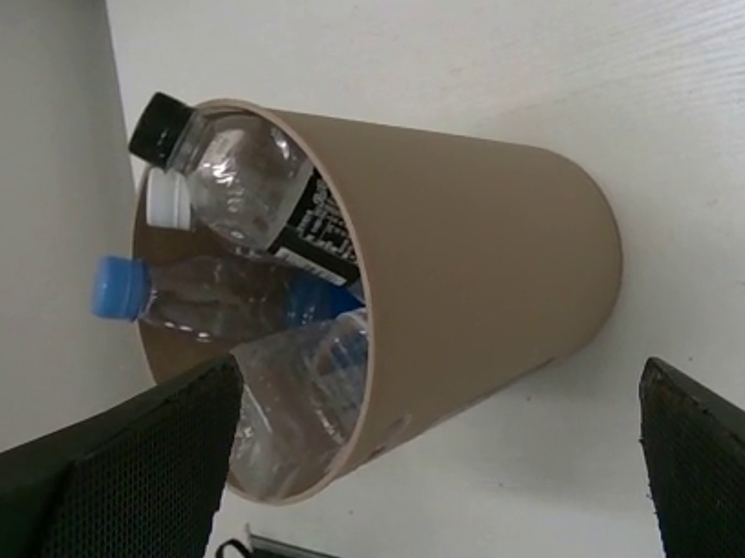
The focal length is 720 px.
[request] In the approach direction, what's the distance between the fingertips and the blue-capped bottle at (x=185, y=291) in millimeters? Format: JSON
[reply] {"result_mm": 159}
[request] Would a 80 mm advance of the TCP along its approach vector fall short of the black-capped bottle at (x=231, y=172)? Format: JSON
[reply] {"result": true}
[request] Which direction and how far sideways to align the fingertips with the black-capped bottle at (x=231, y=172) in millimeters? Format: JSON Positive means right.
[reply] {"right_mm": -96}
[request] how much left or right till im lined up with the blue-capped bottle at (x=185, y=291)
I need it in millimeters. Format: JSON Use signs: + is right.
[reply] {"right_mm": -146}
